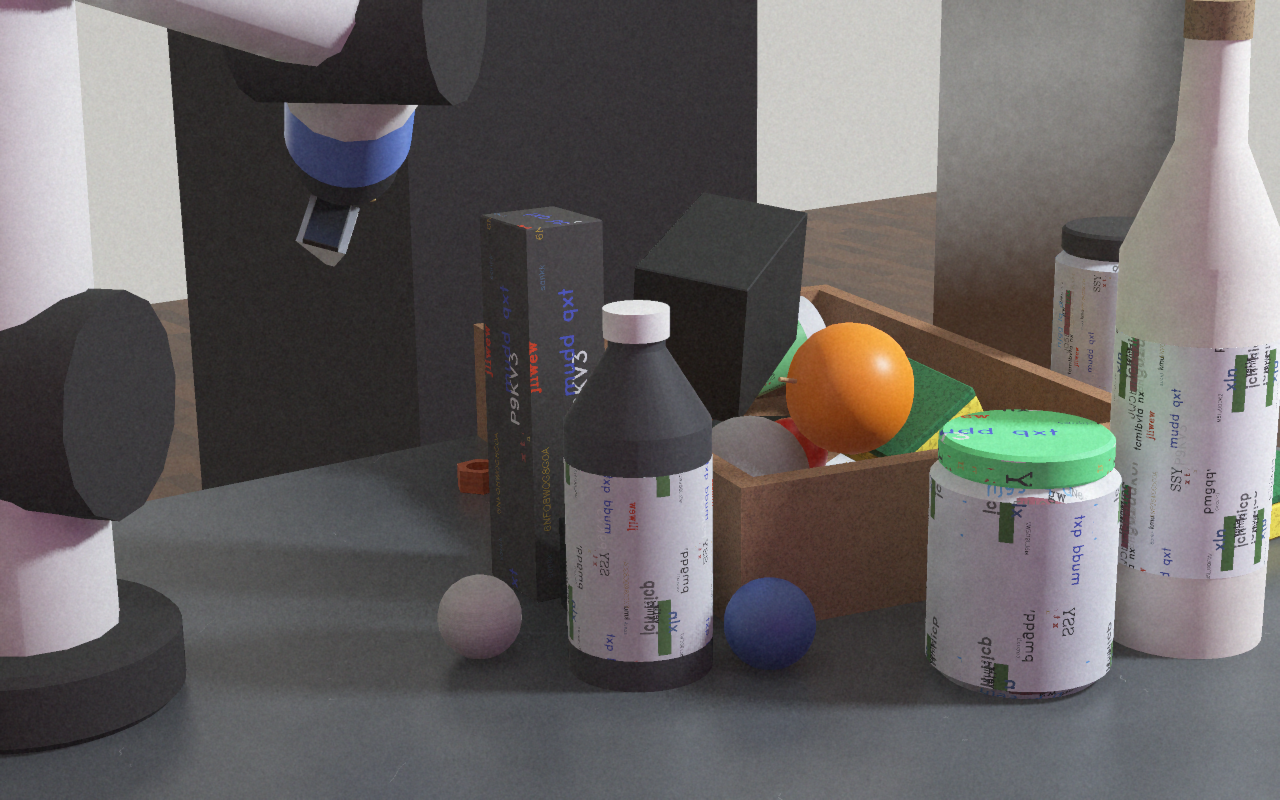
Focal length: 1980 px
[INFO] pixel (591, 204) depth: 228.4 centimetres
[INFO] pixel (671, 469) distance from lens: 87.3 centimetres
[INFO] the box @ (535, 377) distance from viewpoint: 97.5 centimetres
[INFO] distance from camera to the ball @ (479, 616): 91.6 centimetres
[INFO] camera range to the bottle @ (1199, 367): 88.9 centimetres
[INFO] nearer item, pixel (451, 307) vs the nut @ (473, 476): the nut @ (473, 476)
